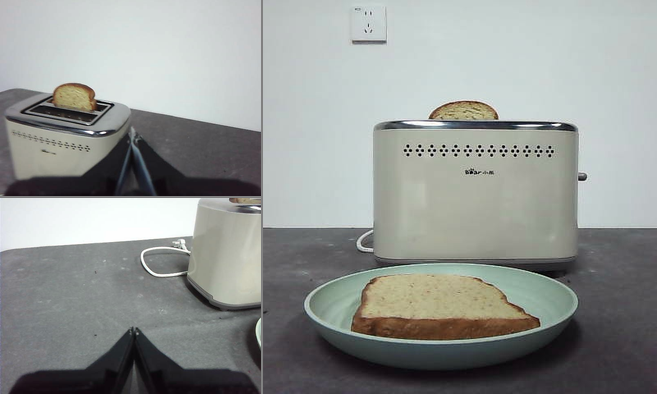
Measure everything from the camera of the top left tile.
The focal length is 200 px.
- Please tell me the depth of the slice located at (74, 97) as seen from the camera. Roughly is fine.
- Estimated at 463 mm.
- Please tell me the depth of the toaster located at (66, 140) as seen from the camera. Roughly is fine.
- Estimated at 370 mm.
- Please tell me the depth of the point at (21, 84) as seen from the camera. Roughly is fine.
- Estimated at 1015 mm.
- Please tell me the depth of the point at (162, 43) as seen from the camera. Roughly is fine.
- Estimated at 756 mm.
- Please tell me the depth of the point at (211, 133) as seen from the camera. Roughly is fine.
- Estimated at 734 mm.
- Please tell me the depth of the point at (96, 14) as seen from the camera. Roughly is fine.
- Estimated at 789 mm.
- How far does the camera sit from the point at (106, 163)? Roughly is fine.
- About 89 mm.
